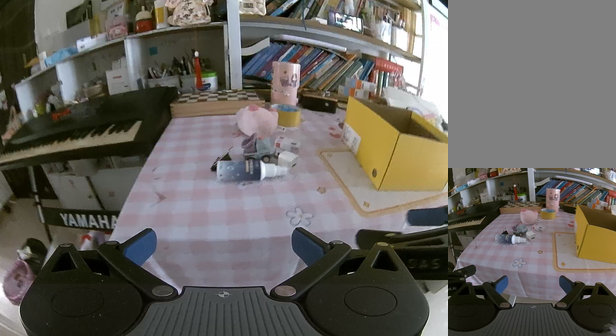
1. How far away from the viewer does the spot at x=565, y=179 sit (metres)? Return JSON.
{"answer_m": 0.555}
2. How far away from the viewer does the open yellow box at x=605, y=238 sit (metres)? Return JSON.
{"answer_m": 0.204}
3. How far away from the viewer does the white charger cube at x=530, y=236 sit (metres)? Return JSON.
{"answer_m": 0.346}
